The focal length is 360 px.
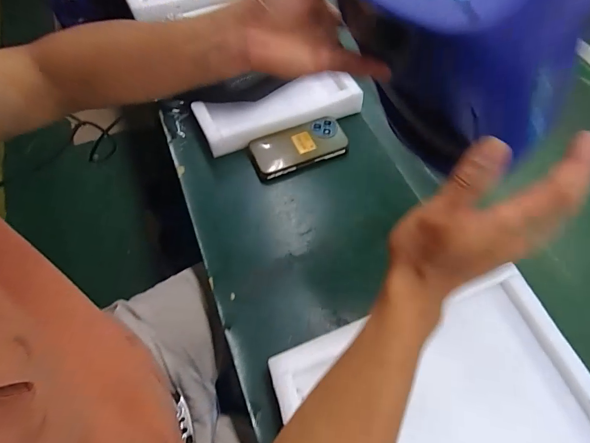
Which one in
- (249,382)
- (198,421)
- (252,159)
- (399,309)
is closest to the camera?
(399,309)

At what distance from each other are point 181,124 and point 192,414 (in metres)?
0.461

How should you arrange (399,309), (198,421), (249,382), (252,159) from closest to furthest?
1. (399,309)
2. (249,382)
3. (198,421)
4. (252,159)

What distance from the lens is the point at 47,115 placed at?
14.36 inches

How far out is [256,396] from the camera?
0.452 m

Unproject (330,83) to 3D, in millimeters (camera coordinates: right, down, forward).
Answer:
(65, -249, 627)

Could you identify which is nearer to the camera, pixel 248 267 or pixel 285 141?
pixel 248 267

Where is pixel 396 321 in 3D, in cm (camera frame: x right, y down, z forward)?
(6.8, 6.5, 23.9)

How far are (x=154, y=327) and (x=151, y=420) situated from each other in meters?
0.187

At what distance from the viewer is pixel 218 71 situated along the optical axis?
308 mm

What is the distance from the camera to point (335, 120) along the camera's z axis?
639mm

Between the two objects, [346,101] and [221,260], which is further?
[346,101]

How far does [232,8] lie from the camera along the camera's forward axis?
0.288 m

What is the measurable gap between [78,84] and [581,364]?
2.099 feet

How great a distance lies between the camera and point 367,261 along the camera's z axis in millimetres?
526

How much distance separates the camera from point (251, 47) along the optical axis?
0.931ft

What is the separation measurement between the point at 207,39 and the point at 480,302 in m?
0.461

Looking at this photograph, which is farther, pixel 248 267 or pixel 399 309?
pixel 248 267

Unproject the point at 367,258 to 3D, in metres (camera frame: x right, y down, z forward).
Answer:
(0.107, 0.054, 0.528)

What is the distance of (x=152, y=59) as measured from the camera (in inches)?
12.72

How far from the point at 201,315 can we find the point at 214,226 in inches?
6.21

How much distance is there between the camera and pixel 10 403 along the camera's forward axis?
21.5 centimetres

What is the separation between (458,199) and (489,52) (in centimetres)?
10.4
